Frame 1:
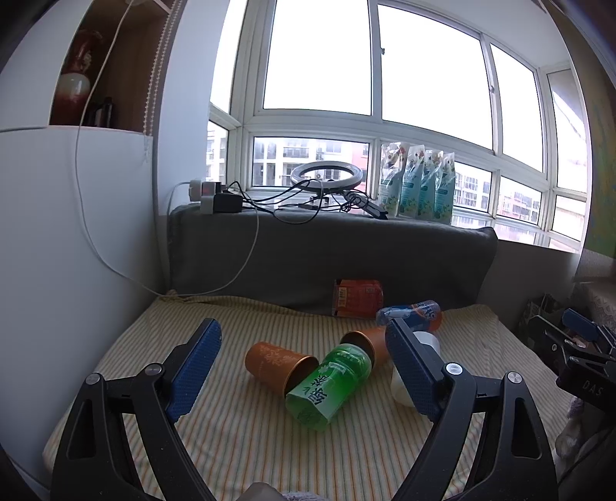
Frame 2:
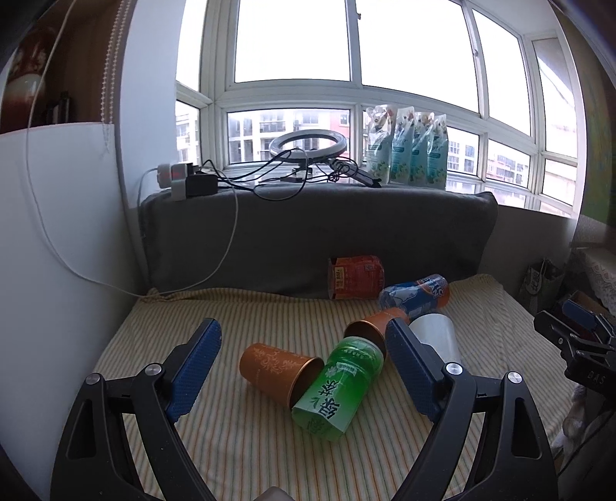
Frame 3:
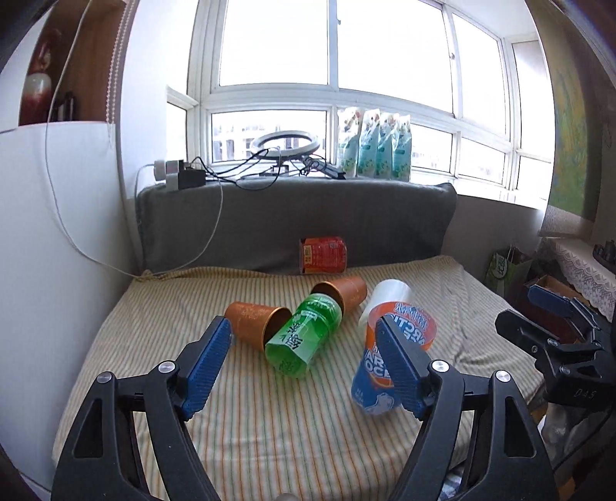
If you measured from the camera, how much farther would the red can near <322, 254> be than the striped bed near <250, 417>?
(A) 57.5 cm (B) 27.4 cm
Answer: B
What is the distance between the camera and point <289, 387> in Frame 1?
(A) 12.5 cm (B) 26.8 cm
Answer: B
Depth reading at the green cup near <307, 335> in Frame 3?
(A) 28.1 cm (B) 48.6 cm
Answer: A
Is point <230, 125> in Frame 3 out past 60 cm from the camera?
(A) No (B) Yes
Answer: B
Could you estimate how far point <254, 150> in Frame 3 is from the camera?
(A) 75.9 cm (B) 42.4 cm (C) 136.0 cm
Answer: A
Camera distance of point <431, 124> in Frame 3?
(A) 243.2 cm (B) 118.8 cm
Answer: B
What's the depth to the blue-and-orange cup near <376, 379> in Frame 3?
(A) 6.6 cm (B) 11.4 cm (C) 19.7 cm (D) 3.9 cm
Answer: C
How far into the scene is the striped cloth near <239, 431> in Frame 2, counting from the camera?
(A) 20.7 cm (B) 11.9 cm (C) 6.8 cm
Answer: A
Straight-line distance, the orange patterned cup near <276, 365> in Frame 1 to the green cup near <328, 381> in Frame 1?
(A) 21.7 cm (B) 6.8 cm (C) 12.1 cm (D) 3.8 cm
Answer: B
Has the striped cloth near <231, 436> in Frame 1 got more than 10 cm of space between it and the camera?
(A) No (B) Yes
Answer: B
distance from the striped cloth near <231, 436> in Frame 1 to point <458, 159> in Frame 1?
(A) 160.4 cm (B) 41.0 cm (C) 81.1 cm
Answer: A
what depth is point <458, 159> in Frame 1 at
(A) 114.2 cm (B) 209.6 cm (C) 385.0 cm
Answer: A
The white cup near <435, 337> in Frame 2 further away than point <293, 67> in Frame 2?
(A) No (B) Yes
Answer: A
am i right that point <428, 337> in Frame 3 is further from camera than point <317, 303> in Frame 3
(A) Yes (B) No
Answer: B
